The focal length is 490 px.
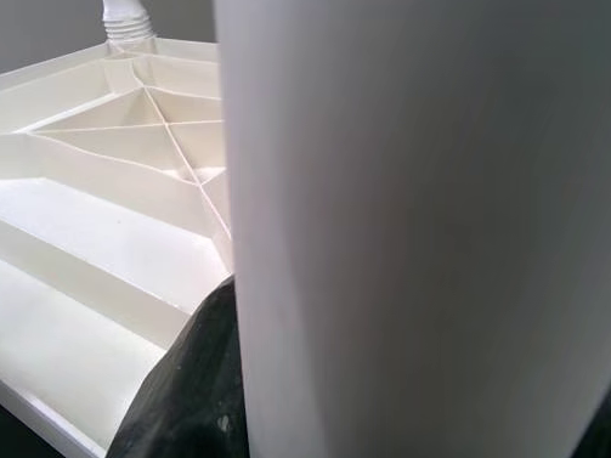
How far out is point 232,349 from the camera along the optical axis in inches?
2.60

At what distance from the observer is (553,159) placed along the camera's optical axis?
47mm

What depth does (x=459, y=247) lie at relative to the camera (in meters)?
0.051

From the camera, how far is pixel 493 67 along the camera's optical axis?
43mm

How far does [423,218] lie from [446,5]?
0.065ft

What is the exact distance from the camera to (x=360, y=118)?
4.8cm

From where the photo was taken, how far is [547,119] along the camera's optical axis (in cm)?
4.5

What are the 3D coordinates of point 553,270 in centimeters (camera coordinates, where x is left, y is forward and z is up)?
(-2.7, 5.2, -0.4)

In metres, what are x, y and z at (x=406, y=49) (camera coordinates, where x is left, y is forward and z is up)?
(-0.009, 0.044, 0.016)

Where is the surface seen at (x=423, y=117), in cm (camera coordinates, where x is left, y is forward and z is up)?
(-1.1, 4.6, 1.1)

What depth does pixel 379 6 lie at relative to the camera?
4.3cm

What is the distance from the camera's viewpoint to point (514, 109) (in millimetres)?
45

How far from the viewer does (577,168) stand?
1.86 inches

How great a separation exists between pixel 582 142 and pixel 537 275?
0.015 metres

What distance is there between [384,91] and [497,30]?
0.43 inches
